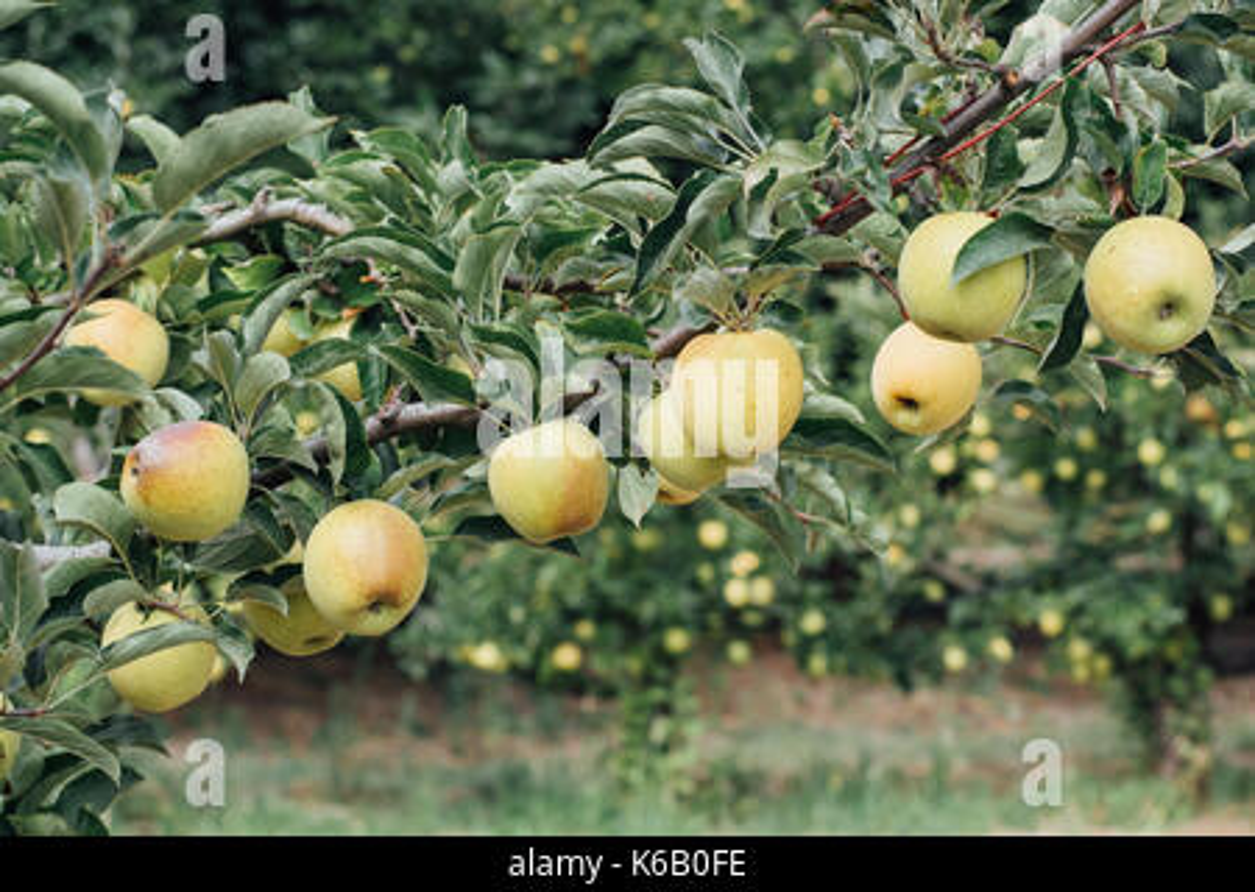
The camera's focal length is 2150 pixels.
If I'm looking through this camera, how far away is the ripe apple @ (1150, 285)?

around 43.7 inches

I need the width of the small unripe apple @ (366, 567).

around 2.8 inches

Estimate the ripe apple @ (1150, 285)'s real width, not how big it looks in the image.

around 2.8 inches

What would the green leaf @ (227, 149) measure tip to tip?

around 3.8 inches

